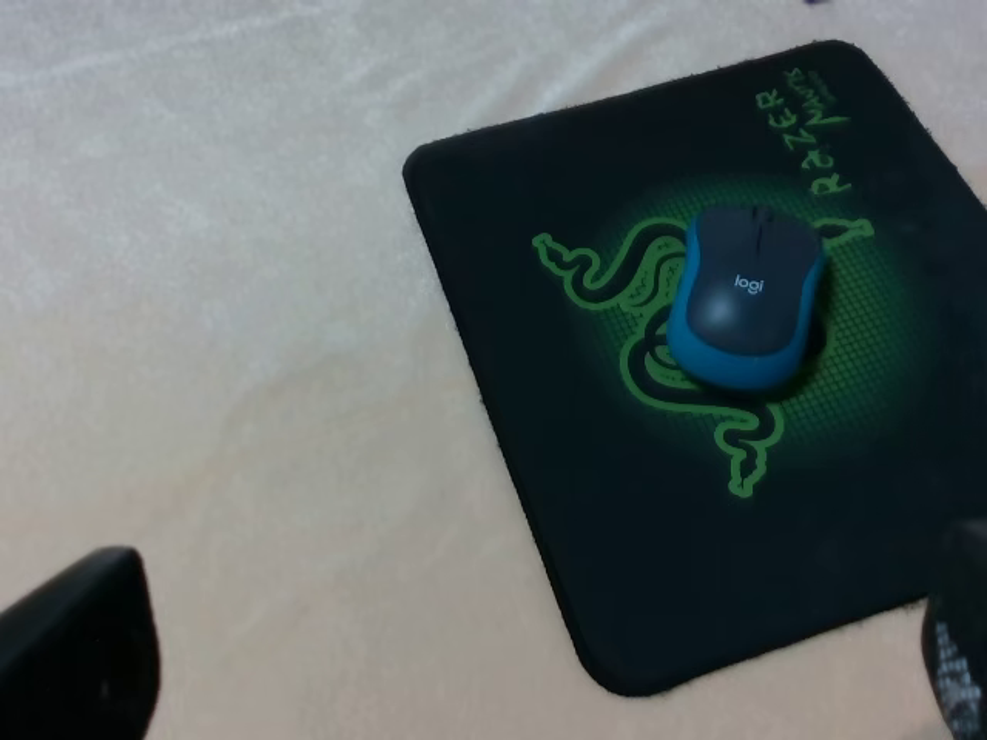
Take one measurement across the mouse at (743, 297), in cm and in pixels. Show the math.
Physical size ≈ 5.3 cm
Opposite edges: (679, 283), (812, 312)
Size in pixels = √((812 - 679)² + (312 - 283)²) = 136 px
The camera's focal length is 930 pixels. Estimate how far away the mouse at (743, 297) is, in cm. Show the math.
Depth = focal length × physical size / size in pixels = 930 × 5.3 / 136 = 36.2 cm
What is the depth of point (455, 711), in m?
0.329
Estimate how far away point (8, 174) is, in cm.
46.0
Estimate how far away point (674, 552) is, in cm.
35.3
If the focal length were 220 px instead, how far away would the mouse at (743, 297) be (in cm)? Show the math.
Depth = focal length × physical size / size in pixels = 220 × 5.3 / 136 = 8.6 cm
